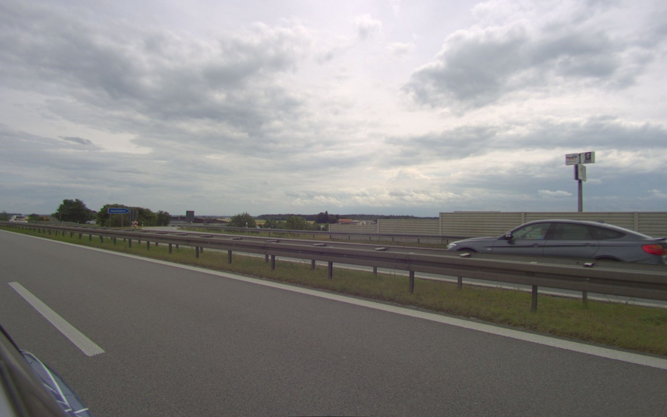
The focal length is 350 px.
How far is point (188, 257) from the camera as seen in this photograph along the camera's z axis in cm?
1246

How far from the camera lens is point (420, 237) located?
22983 millimetres

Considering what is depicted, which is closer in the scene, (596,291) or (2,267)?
(596,291)

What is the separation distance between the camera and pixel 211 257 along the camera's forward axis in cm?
1254

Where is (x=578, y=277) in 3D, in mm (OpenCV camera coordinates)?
(3240, 880, 4495)

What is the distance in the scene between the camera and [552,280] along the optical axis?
466 cm

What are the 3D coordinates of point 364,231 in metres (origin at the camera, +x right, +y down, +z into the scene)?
(2.87, 1.87, 27.59)

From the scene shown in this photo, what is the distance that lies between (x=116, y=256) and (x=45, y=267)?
2.69 meters

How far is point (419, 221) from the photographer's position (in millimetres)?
24460

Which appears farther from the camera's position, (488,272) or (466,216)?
(466,216)

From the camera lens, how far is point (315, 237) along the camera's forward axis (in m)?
32.5

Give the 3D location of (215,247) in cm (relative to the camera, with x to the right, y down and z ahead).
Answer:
(-330, 114, 1019)

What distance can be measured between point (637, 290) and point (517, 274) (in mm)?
1282

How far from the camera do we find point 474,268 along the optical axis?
5389 millimetres

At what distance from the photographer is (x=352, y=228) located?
28.4m

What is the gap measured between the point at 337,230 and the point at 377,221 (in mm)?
4032

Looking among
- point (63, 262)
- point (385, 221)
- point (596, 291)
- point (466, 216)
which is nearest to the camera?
point (596, 291)

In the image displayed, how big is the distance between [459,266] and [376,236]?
1974 cm

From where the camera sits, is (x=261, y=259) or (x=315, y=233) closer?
(x=261, y=259)

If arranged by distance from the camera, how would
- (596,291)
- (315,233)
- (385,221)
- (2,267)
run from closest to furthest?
(596,291)
(2,267)
(385,221)
(315,233)

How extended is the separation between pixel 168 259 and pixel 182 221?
64.4m

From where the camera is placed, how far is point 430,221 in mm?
24023

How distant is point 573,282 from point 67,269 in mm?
11713
